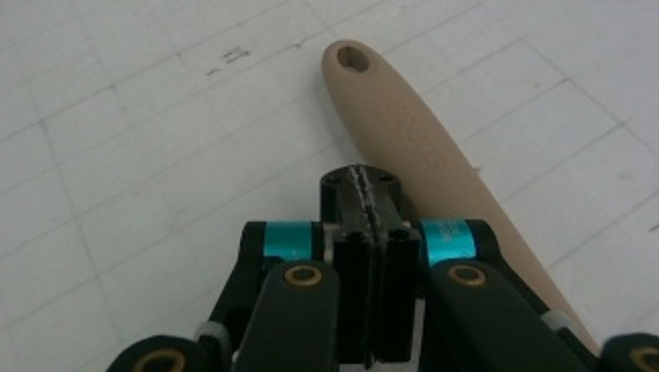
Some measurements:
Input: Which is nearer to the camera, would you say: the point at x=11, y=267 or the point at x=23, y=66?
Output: Should be the point at x=11, y=267.
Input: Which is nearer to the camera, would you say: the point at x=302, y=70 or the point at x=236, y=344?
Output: Should be the point at x=236, y=344.
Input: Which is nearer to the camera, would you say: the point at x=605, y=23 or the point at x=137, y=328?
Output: Should be the point at x=137, y=328.
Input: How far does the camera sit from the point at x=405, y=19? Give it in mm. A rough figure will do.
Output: The point at x=405, y=19 sits about 144 mm away.
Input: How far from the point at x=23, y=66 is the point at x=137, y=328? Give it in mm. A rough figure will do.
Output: About 101 mm, straight-line.
